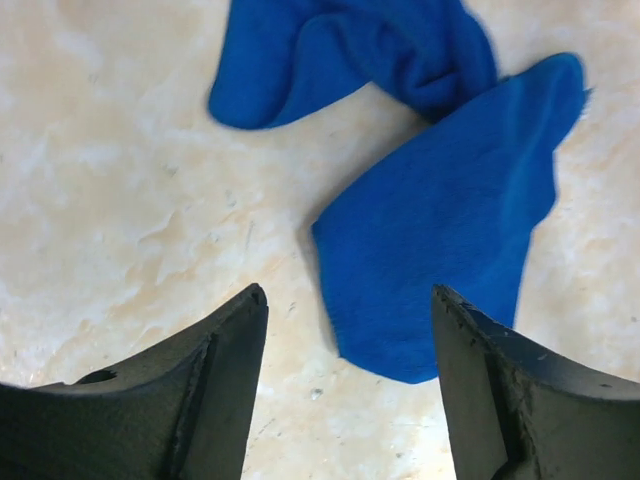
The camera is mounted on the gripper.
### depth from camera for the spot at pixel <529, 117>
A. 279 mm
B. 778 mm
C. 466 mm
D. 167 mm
A. 279 mm

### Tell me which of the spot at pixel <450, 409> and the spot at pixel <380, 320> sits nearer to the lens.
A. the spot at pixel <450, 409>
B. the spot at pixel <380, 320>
A. the spot at pixel <450, 409>

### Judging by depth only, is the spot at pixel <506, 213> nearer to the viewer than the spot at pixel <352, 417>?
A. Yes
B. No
A. Yes

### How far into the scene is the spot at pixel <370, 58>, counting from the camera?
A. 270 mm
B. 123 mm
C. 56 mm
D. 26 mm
A. 270 mm

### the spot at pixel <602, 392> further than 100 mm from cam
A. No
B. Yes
A. No

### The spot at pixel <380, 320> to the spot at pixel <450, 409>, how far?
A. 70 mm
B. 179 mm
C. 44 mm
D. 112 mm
B. 179 mm

